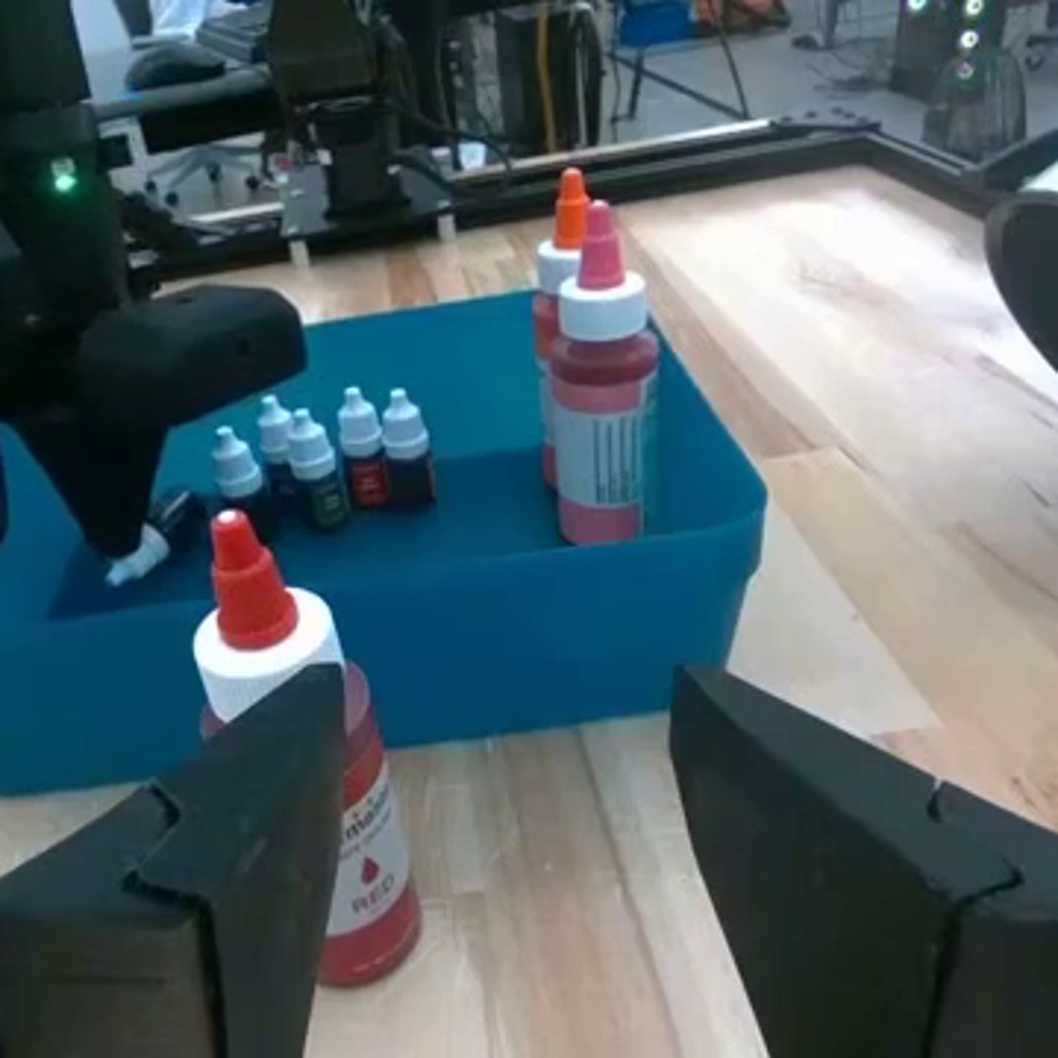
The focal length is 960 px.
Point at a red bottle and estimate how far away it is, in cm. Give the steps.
Pixel: (606, 348)
Opposite edges: (553, 373), (656, 373)
Size in the image = 656 - 553 = 103 px
Actual size ≈ 3.3 cm
Depth = focal length · actual size / size in the image = 960 · 3.3 / 103 = 30.8 cm
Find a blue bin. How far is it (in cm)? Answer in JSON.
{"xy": [515, 633], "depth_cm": 25.3}
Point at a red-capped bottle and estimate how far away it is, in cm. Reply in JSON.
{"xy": [268, 633], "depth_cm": 17.6}
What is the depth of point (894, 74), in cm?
321.9
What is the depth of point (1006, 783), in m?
0.245
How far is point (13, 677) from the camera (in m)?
0.247
